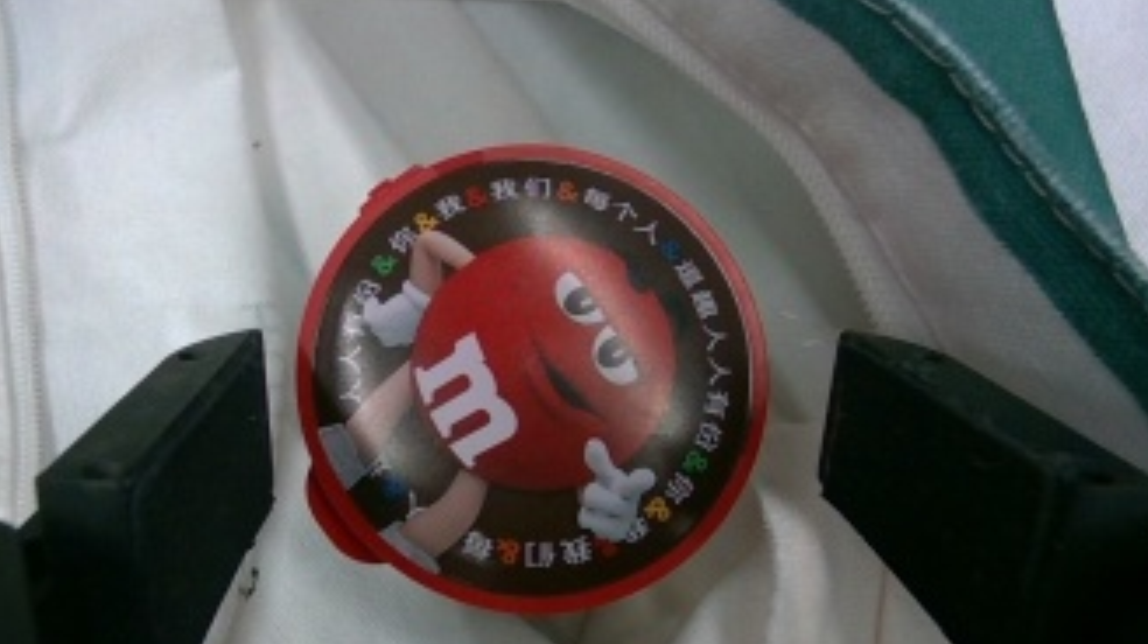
Compare the depth of the bag at (131, 89) and the round tin at (533, 358); which is closer to the camera?
round tin

i wonder if the round tin at (533, 358) is wider than 4 in
No

